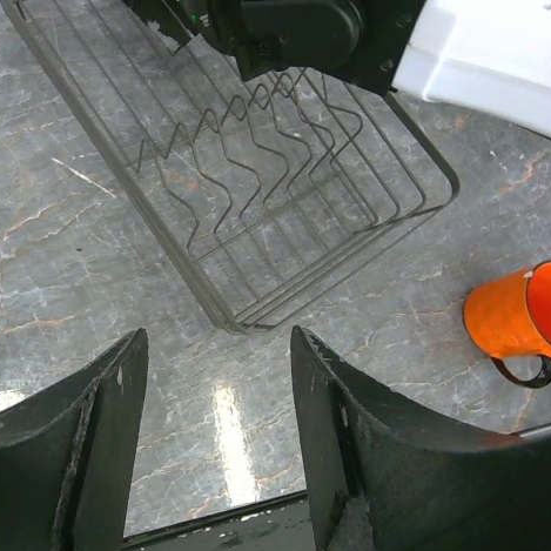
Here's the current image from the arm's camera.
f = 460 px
Query: For alignment with the mug located at (505, 322), what lateral step should the arm take?
Result: 27.4 cm to the right.
Query: What forward distance along the tool axis separates the fingertips from the mug located at (505, 322)?
Result: Roughly 17.1 cm.
